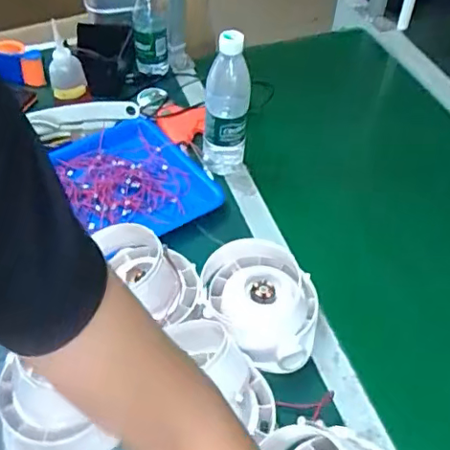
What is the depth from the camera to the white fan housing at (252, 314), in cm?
67.7
